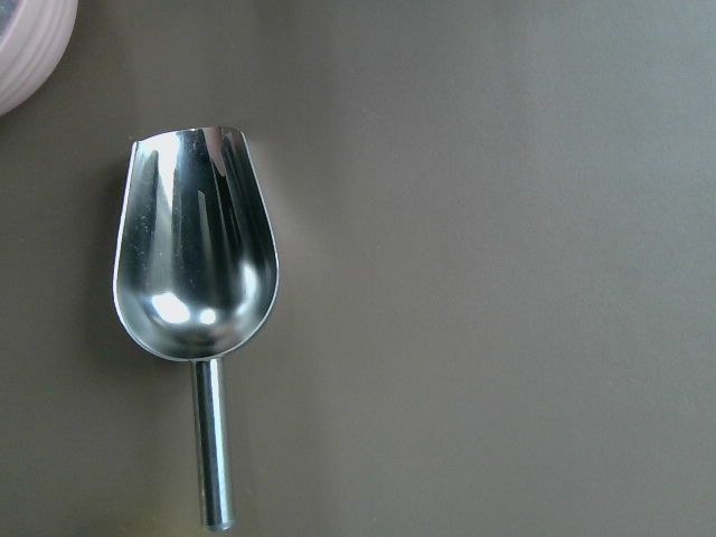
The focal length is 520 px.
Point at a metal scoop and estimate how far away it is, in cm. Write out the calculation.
Position in the image: (195, 262)
Opposite edges: (118, 316), (254, 332)
Apparent size = sqrt((254 - 118)**2 + (332 - 316)**2) = 137 px
Actual size ~ 7.8 cm
Distance = focal length * actual size / apparent size = 520 * 7.8 / 137 = 29.6 cm
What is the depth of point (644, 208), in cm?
32.4
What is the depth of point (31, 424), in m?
0.341
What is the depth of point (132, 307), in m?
0.299
